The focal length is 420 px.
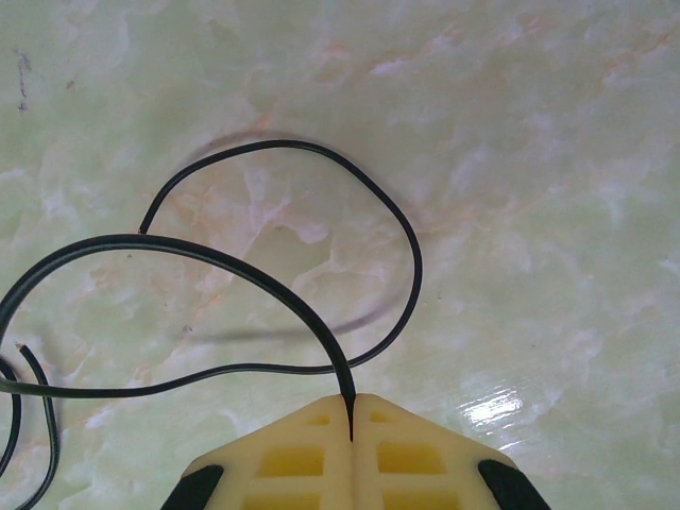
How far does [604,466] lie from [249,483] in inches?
7.15

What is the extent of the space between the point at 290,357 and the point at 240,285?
3.9 centimetres

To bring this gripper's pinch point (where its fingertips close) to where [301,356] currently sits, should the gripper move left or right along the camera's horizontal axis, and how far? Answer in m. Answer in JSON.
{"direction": "left", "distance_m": 0.020}

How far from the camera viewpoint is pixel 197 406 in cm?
18.8

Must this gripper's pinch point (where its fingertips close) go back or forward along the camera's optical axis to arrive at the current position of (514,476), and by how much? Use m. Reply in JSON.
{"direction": "back", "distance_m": 0.033}

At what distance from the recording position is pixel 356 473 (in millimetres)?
62

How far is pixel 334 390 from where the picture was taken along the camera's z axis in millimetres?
183

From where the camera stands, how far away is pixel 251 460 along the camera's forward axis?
0.066m

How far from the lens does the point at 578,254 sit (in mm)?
173

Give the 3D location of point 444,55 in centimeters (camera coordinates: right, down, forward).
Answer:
(4.3, -8.4, 17.3)

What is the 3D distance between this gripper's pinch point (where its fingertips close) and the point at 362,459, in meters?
0.028

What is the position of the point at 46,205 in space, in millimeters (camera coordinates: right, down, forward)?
(-136, -23, 188)

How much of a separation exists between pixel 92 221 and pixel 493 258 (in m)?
0.179

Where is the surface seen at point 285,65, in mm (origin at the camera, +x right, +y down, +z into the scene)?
(-25, -82, 178)

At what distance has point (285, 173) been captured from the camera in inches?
7.09

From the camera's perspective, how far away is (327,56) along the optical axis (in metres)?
0.176

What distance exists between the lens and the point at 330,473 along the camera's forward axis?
62mm

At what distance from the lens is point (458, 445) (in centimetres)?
6.8

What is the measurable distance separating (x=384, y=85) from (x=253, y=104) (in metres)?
0.057

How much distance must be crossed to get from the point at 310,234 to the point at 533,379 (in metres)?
0.115

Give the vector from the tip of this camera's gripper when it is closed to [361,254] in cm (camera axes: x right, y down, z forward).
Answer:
(0.6, -3.7, 8.7)

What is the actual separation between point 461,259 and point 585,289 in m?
0.054
